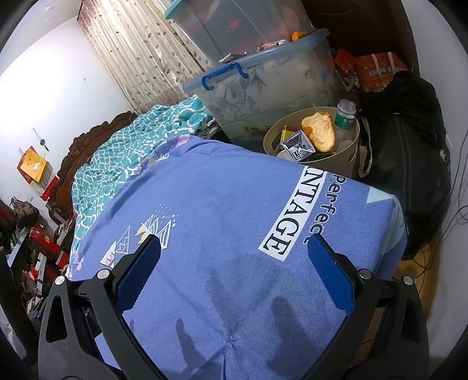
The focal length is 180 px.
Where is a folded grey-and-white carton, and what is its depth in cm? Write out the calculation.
Pixel: (298, 146)
Opposite edges: (290, 135), (306, 159)
Size in pixels = sqrt((306 - 290)^2 + (159 - 135)^2) = 29 px
Real size ≈ 4.9 cm
Depth = focal length * real size / size in pixels = 180 * 4.9 / 29 = 30.4 cm
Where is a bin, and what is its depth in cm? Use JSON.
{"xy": [351, 155], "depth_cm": 28.2}
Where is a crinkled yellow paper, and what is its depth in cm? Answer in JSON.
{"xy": [320, 131], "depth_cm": 31.3}
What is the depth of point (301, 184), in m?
0.239
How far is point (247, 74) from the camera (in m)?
0.398
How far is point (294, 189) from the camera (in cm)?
24.0
